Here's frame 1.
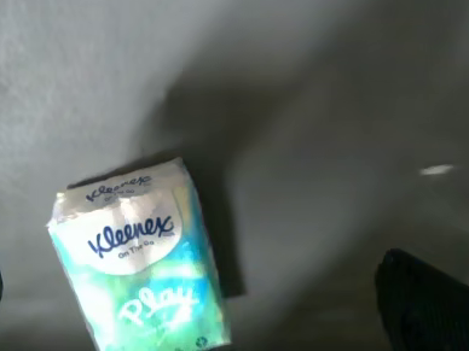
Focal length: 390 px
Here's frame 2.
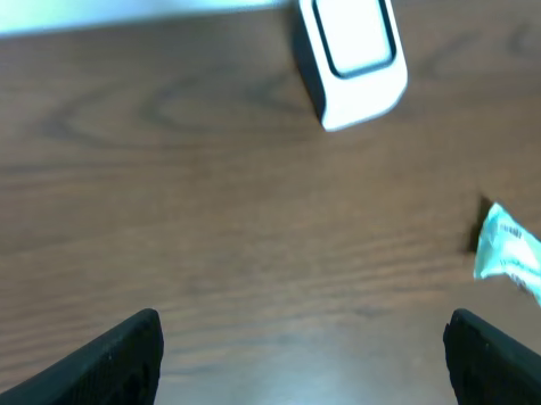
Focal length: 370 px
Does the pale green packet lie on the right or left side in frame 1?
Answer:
left
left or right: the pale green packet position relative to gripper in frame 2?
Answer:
right
